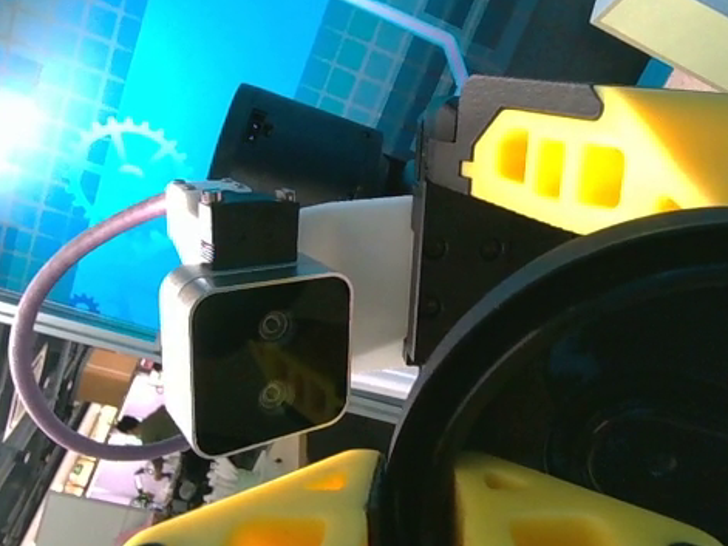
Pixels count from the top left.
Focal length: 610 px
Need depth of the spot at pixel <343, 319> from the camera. approx. 15.5 centimetres
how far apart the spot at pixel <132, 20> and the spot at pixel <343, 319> approx. 67.9 centimetres
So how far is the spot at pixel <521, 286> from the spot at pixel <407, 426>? approx. 2.4 centimetres
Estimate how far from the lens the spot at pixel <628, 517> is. approx. 6.7 centimetres
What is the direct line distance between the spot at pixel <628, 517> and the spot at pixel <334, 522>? approx. 3.3 centimetres
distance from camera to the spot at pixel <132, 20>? approx. 70.3 centimetres
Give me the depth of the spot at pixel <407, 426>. approx. 8.2 centimetres
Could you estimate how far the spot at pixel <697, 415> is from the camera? approx. 8.9 centimetres
